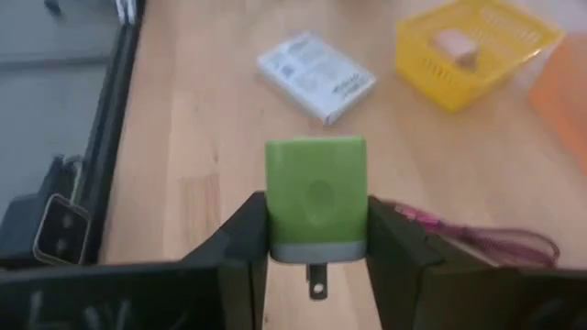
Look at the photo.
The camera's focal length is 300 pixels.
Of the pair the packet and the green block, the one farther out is the packet.
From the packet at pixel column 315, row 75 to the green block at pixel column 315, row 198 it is 269 millimeters.
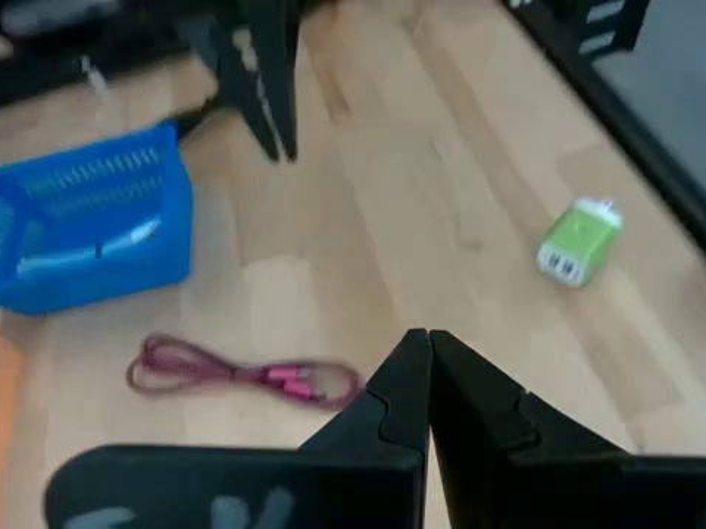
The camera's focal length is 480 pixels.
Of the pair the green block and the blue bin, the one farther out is the blue bin.
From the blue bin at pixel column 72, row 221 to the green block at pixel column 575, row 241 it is 383 millimeters.
